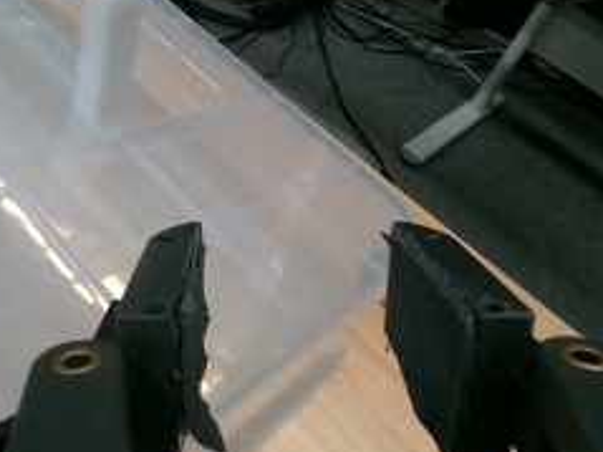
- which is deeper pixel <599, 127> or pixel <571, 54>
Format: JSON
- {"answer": "pixel <599, 127>"}
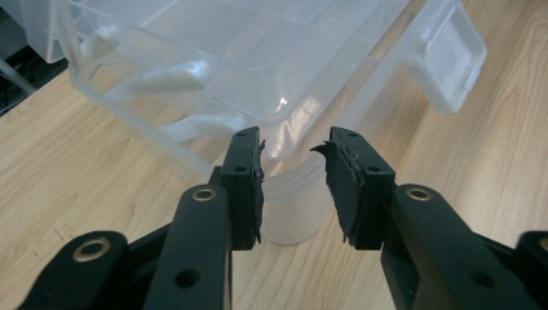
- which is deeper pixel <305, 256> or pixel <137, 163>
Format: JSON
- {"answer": "pixel <137, 163>"}
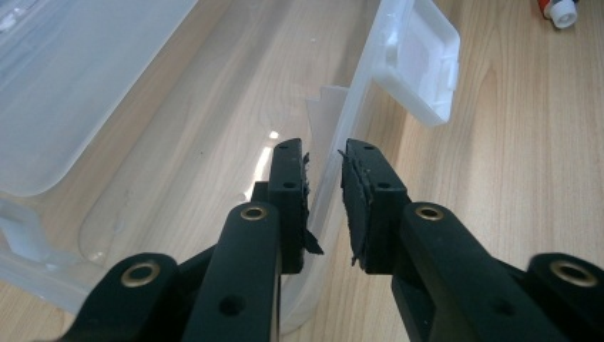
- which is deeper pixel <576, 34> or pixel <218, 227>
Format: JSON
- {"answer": "pixel <576, 34>"}
